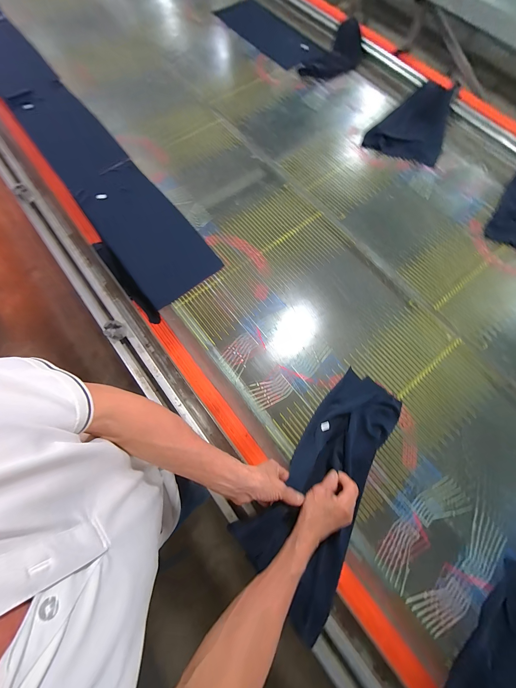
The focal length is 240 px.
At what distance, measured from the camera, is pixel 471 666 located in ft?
1.314

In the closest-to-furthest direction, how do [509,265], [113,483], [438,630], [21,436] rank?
1. [21,436]
2. [113,483]
3. [438,630]
4. [509,265]

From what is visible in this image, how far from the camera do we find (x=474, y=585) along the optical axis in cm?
44.1

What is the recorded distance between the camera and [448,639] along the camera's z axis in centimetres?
41.6

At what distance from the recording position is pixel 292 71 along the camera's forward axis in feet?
2.959

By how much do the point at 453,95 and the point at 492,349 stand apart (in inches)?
33.79

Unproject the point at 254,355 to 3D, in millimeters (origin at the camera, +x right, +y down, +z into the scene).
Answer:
(-8, 28, 565)

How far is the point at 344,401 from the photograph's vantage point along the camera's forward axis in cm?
52.3

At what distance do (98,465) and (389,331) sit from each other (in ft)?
2.008

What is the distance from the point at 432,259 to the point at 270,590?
0.792 meters

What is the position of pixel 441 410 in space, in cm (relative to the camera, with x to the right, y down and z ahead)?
(41.1, 15.0, 53.7)

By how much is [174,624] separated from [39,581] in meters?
1.146

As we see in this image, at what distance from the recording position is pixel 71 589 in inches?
7.20

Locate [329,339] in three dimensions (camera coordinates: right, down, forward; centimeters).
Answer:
(17.2, -1.0, 57.9)

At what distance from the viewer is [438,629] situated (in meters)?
0.420

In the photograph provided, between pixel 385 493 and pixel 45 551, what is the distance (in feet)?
1.780

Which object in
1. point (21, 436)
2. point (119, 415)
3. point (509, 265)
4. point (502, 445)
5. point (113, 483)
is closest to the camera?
point (21, 436)

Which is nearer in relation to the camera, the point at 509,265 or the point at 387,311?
the point at 387,311

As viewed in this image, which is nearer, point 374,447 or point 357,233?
point 374,447

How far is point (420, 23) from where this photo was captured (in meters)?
1.343

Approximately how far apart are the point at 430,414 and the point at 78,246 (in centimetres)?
97.7

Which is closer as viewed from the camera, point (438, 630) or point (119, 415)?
point (119, 415)

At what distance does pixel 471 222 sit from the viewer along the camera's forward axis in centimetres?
70.0
